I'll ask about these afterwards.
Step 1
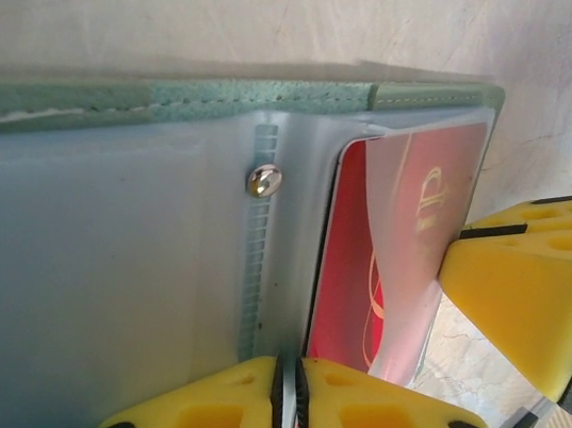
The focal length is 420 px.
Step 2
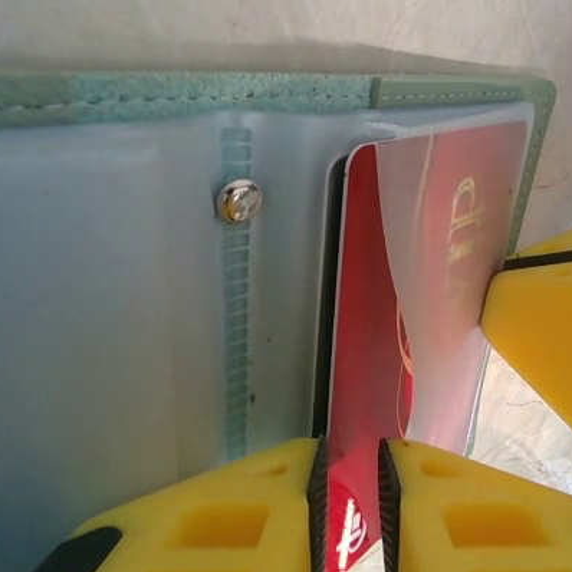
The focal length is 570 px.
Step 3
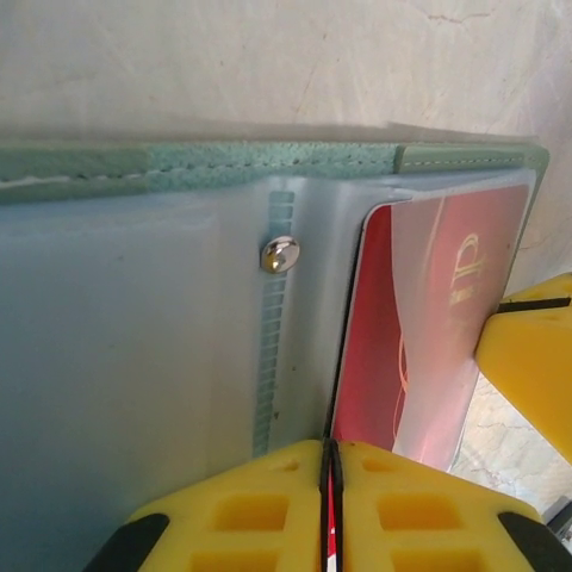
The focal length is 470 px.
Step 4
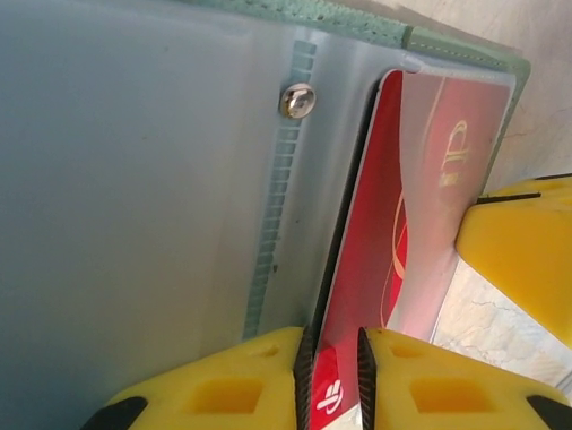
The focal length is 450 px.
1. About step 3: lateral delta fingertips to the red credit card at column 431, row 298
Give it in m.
0.021 m to the right
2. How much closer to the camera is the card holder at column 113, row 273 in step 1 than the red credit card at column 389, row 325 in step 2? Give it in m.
0.042 m
